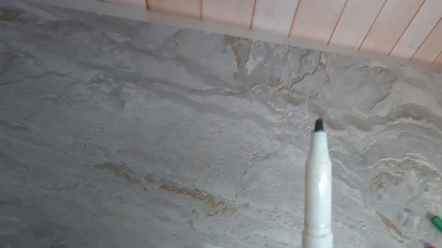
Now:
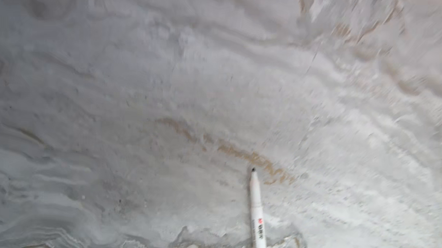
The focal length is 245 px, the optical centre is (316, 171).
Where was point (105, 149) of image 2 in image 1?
[38, 197]
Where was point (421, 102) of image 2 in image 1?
[347, 135]
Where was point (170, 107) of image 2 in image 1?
[110, 153]
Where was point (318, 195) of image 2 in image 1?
[259, 222]
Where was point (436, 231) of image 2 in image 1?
[370, 243]
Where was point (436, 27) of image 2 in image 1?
[355, 76]
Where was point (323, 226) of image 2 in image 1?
out of view
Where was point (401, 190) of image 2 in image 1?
[336, 211]
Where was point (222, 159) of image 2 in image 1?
[163, 197]
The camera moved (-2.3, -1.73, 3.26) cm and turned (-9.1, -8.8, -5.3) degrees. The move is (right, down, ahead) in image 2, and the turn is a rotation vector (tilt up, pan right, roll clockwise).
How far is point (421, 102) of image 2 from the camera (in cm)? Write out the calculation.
Same point in image 1: (347, 135)
Lens distortion: small
Corrected for the turn = (347, 135) rotated by (9.1, 8.8, 5.3) degrees = (394, 97)
Disparity in x = 394 − 421 = -27 px
Pixels from centre = 394 − 316 = 78 px
Depth = (focal length × move right − pixels from centre × move ahead) ÷ disparity = (245 × (-2.3) − 78 × 3.26) ÷ (-27) = (-563.5 − 254.28) ÷ (-27) = -817.78 ÷ (-27) = 30.3 cm
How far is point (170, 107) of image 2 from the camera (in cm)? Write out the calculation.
Same point in image 1: (110, 153)
Lens distortion: small
Corrected for the turn = (110, 153) rotated by (9.1, 8.8, 5.3) degrees = (167, 101)
Disparity in y = 101 − 107 = -6 px, too small to triangulate
Depth by eye ≈ 21.3 cm
